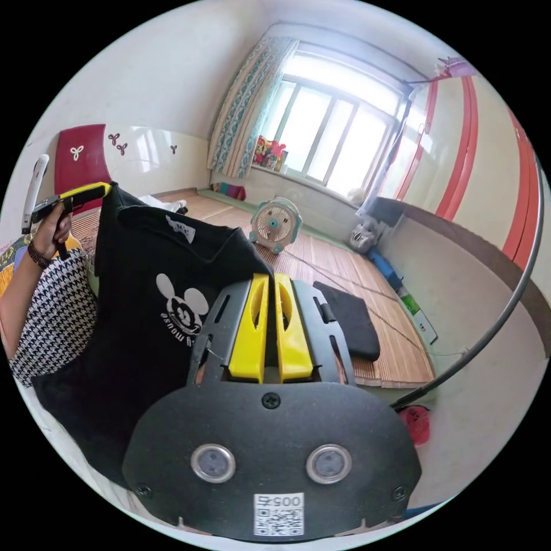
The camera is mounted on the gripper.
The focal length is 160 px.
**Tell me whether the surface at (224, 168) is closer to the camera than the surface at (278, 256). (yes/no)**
no

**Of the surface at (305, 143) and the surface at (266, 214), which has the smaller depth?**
surface at (266, 214)

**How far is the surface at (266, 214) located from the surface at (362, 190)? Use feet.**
5.5

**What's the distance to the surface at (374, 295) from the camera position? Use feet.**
3.7

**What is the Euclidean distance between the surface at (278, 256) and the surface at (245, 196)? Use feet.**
4.8

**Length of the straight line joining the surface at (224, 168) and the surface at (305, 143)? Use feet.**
4.0

